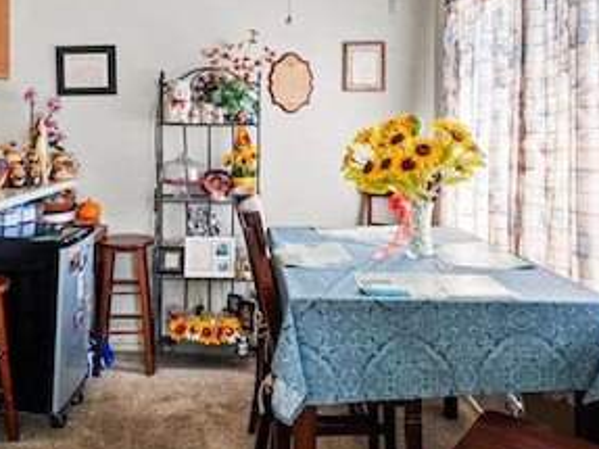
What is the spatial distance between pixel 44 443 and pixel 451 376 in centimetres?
179

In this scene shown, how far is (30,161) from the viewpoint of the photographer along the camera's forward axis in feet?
10.5

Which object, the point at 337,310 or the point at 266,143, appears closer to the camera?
the point at 337,310

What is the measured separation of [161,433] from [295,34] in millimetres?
2395

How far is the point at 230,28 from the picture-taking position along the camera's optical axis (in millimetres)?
3573

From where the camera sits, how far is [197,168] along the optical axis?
3.62 m

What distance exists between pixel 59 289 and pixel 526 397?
2.04 metres

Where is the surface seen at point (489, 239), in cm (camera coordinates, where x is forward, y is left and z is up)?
(289, -85, -5)

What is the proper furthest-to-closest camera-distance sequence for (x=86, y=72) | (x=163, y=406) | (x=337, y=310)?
(x=86, y=72) > (x=163, y=406) > (x=337, y=310)

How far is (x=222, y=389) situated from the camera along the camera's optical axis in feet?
10.6

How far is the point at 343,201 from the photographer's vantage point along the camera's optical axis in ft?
12.4

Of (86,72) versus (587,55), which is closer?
(587,55)

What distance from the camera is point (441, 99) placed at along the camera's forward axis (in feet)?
11.6

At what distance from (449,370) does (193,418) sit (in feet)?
4.98

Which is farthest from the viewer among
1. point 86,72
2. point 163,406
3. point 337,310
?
point 86,72

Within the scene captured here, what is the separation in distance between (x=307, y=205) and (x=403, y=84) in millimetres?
970

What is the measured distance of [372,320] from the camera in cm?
175

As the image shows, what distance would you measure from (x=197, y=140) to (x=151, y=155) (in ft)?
1.02

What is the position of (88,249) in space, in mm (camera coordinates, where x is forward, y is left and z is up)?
(2991, 1114, -126)

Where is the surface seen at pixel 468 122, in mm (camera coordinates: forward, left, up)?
(3121, -844, 542)

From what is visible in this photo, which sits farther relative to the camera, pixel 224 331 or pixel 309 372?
pixel 224 331

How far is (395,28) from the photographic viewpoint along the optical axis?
368cm

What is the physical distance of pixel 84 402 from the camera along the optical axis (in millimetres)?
2981
